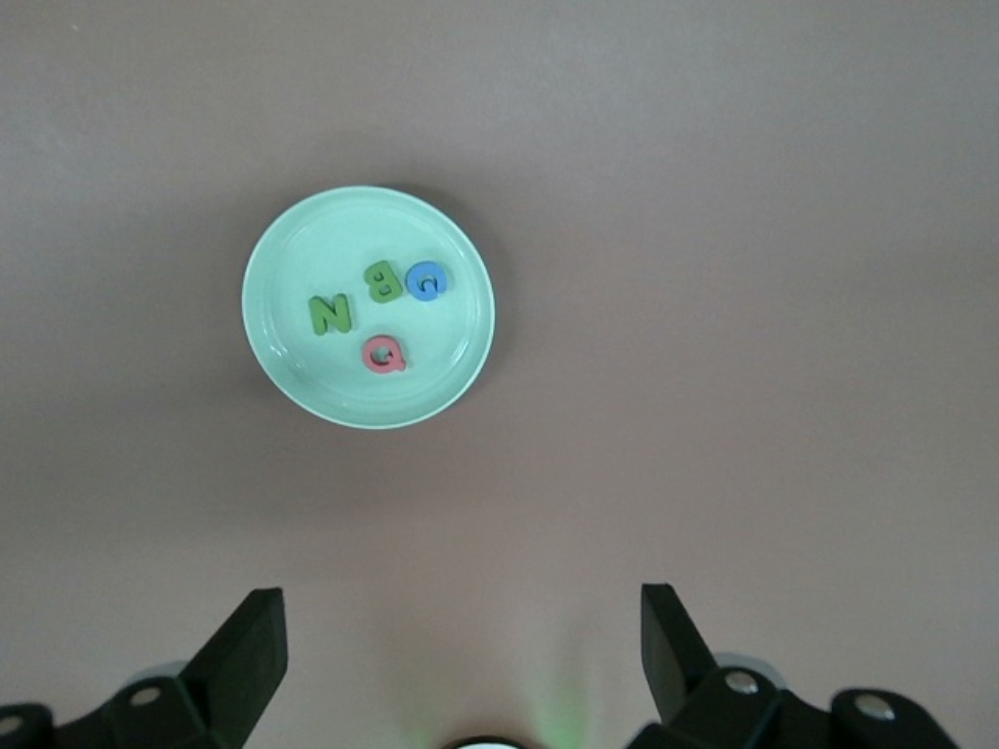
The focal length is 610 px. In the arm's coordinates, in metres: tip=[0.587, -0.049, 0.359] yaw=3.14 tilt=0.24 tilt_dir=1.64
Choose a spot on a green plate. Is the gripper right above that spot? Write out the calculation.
Green plate: at (305, 252)
Where the gripper would land: (477, 299)
Gap right in the picture ≈ -0.136 m
Gap up in the picture ≈ 0.040 m
Picture right, in the arm's axes = (cos(yaw), sin(yaw)) = (cos(3.14), sin(3.14)) = (-1.000, 0.002)
Picture up, in the arm's axes = (-sin(yaw), cos(yaw)) = (-0.002, -1.000)
Move = gap right · picture right + gap up · picture up = -0.136 · (-1.000, 0.002) + 0.040 · (-0.002, -1.000) = (0.136, -0.040) m
New position = tip + move = (0.587, -0.049) + (0.136, -0.040) = (0.723, -0.089) m
Distance to move = √(0.136² + (-0.040)²) = 0.142 m
Lined up (within 0.02 m)? 0.142 ≥ 0.02, so no
